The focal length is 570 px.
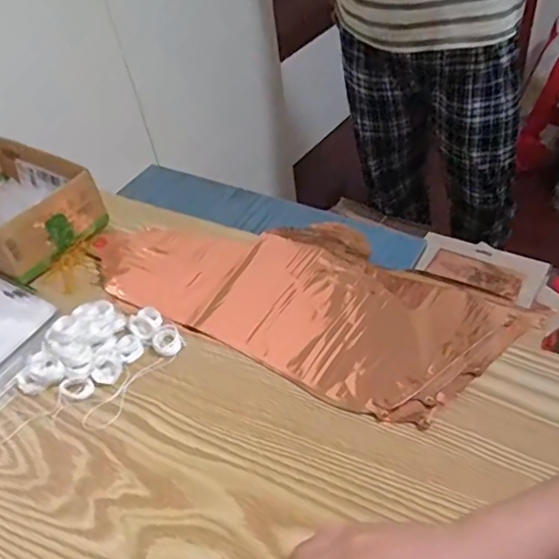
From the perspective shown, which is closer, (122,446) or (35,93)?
(122,446)

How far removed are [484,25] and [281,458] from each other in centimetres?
85.8

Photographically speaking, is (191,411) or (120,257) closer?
(191,411)

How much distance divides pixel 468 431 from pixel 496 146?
2.737ft

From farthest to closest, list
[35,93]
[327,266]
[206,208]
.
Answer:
[35,93] > [206,208] > [327,266]

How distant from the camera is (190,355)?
533 mm

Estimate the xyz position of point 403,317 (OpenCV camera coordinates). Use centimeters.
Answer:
(11.7, 3.7, 52.9)

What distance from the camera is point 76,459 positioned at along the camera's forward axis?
469mm

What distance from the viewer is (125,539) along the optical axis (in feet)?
1.36

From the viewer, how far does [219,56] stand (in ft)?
4.71

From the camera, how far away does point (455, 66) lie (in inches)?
39.86

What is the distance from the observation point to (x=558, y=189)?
1803 mm

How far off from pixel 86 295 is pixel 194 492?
0.26m

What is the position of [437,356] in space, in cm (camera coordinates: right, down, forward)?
(13.9, 6.8, 48.9)

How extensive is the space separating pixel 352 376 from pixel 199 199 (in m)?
0.35

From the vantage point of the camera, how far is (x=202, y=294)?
23.40 inches

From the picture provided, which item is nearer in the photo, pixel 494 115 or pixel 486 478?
pixel 486 478

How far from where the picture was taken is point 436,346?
0.50 meters

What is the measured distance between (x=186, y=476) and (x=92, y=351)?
6.13 inches

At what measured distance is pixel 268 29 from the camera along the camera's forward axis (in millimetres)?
1403

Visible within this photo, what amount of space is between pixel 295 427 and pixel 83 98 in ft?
2.72

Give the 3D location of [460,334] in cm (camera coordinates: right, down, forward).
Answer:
(16.5, 5.1, 50.8)

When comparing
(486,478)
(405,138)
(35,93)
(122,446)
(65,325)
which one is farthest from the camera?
(405,138)
